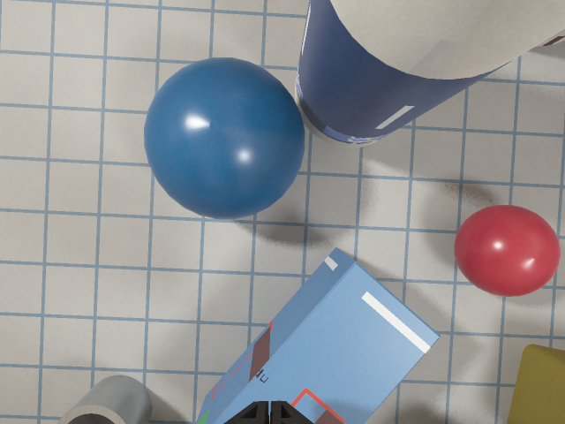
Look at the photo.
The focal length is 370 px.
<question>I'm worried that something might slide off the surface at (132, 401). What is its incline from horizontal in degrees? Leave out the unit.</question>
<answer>89</answer>
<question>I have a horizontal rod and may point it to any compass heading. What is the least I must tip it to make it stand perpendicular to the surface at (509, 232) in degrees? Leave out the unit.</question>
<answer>53</answer>
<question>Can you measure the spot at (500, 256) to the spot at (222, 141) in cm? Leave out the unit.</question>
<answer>12.5</answer>
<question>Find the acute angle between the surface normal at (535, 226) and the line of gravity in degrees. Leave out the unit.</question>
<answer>37</answer>
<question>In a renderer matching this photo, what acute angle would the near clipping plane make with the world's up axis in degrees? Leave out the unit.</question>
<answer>88</answer>
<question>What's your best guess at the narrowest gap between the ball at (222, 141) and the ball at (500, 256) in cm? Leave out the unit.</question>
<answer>8.3</answer>
